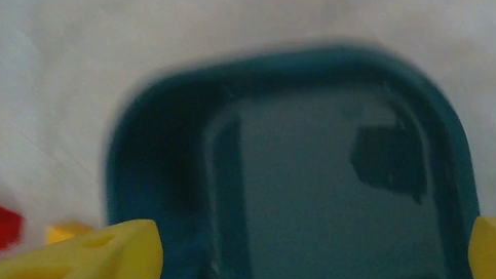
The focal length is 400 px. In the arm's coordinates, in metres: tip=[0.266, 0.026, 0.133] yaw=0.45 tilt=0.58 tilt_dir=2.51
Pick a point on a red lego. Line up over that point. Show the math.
Red lego: at (2, 224)
Going straight down, the gripper lands at: (383, 163)
Error right in the image ≈ -0.268 m
Error up in the image ≈ -0.051 m
Image right, in the arm's axes = (cos(yaw), sin(yaw)) = (cos(0.45), sin(0.45)) = (0.900, 0.435)
Image up, in the arm's axes = (-sin(yaw), cos(yaw)) = (-0.435, 0.900)
Move = error right * image right + error up * image up = -0.268 * (0.900, 0.435) + (-0.051) * (-0.435, 0.900) = (-0.219, -0.162) m
Goal = tip + move = (0.266, 0.026) + (-0.219, -0.162) = (0.047, -0.136) m
Distance to move = sqrt((-0.219)^2 + (-0.162)^2) = 0.272 m
Lined up to begin with (within 0.02 m)? 0.272 >= 0.02, so no
